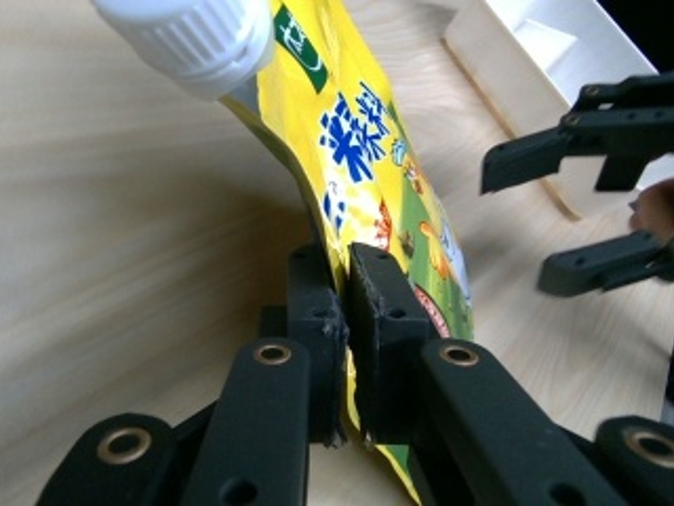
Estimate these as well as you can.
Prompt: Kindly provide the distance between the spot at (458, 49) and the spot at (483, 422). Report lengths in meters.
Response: 0.426 meters

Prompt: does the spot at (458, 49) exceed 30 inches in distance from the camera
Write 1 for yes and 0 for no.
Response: 0

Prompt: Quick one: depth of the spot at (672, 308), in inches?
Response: 16.6 inches

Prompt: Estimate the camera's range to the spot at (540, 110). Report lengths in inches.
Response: 15.2 inches

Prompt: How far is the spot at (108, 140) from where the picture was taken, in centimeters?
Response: 16.7 centimeters

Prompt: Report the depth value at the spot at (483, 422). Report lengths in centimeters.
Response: 5.8 centimeters

